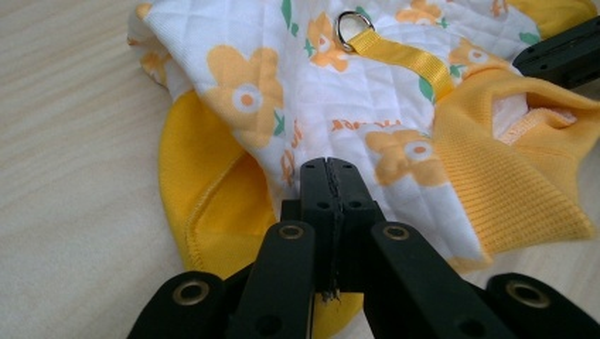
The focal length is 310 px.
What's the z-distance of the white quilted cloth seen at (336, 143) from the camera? 110 mm
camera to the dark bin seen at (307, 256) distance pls Not visible
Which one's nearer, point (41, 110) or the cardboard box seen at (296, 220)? Not in this picture
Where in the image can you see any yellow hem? (205, 205)
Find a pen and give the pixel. Pen not visible
